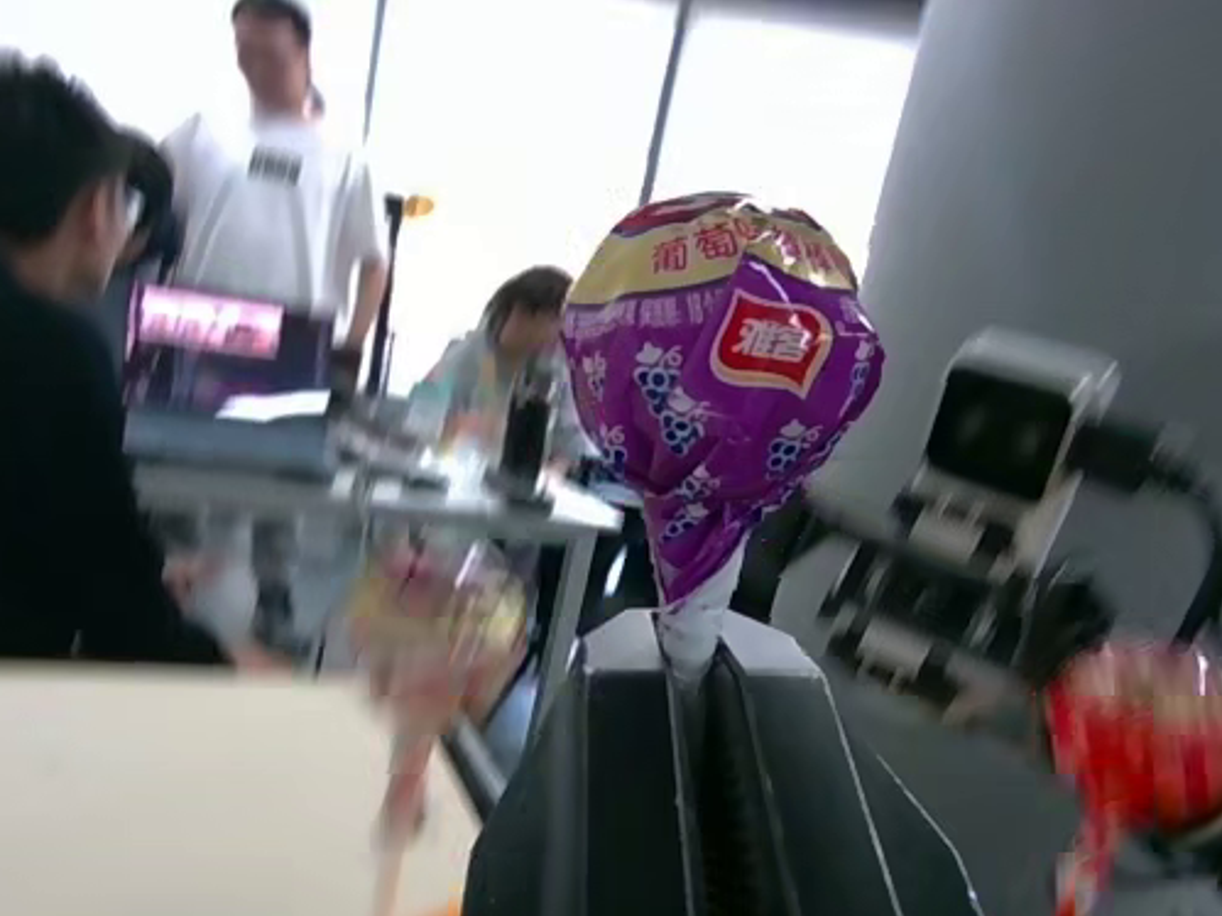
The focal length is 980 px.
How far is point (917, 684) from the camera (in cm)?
29.4
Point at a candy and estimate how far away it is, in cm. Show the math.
Location: (723, 356)
Edges: (604, 464), (883, 359)
Size in pixels = √((883 - 604)² + (464 - 359)²) = 298 px
True size ≈ 2.8 cm
Distance from the camera = focal length · true size / size in pixels = 980 · 2.8 / 298 = 9.2 cm
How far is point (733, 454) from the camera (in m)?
0.090
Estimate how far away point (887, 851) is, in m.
0.064
